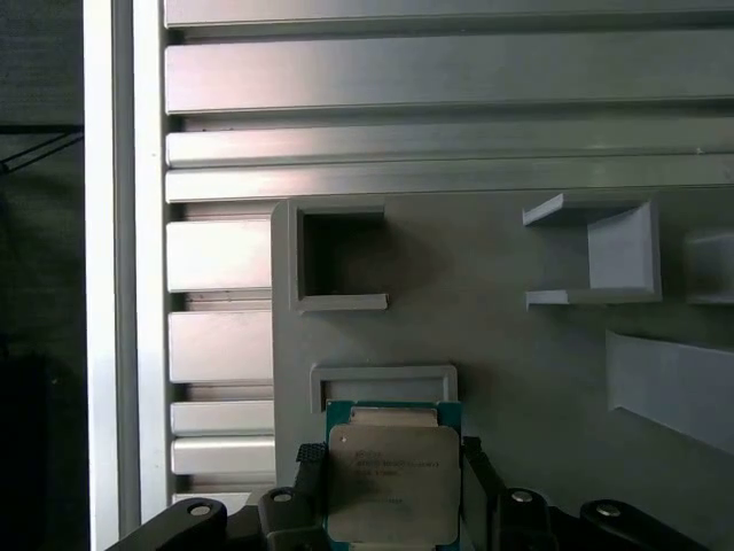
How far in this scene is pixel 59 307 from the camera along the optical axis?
41.70 inches

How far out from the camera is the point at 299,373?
192 mm

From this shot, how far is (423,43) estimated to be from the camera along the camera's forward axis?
20.3 centimetres

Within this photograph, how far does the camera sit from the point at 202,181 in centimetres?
20.3

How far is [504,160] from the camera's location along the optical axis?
201mm

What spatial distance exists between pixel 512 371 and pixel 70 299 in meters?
1.15

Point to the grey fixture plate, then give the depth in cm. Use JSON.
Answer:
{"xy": [505, 346], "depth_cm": 19.2}

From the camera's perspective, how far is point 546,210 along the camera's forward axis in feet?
0.56

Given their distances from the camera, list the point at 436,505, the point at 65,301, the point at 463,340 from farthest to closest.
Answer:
the point at 65,301
the point at 463,340
the point at 436,505

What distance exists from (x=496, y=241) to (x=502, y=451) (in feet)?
0.29

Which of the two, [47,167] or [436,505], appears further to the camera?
[47,167]

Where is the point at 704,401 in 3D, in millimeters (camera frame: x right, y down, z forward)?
(106, 38, 140)

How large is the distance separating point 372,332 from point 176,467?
106 mm

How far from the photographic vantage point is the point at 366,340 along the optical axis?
7.58 inches

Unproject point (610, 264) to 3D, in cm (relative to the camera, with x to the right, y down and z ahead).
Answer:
(9.7, -0.6, 17.8)

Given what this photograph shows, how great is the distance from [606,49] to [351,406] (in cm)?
19.1

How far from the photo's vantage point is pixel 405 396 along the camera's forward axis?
0.18 metres

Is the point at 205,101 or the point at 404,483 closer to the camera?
the point at 404,483
